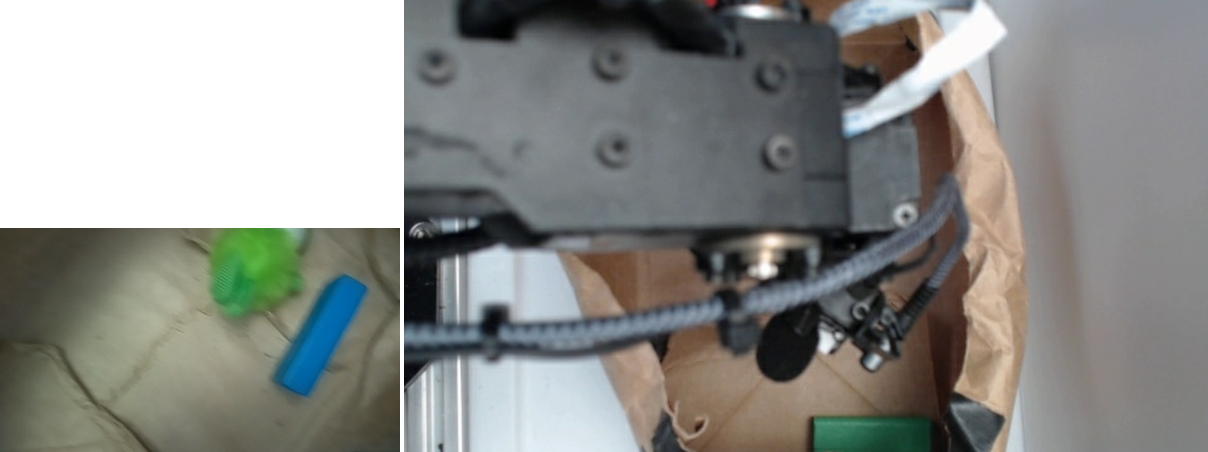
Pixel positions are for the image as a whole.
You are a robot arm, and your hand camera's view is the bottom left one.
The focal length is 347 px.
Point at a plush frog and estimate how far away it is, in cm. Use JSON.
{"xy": [258, 267], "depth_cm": 16.6}
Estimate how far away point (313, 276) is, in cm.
20.6
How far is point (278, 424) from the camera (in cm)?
20.0
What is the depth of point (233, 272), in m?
0.167
